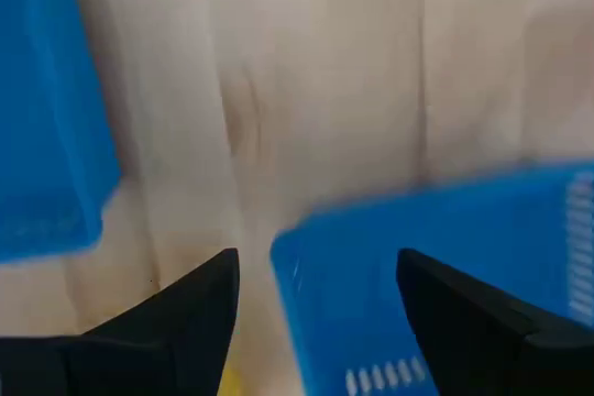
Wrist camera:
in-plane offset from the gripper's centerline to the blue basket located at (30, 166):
13 centimetres left, then 1 centimetre up
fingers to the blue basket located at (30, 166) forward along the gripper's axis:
6 centimetres
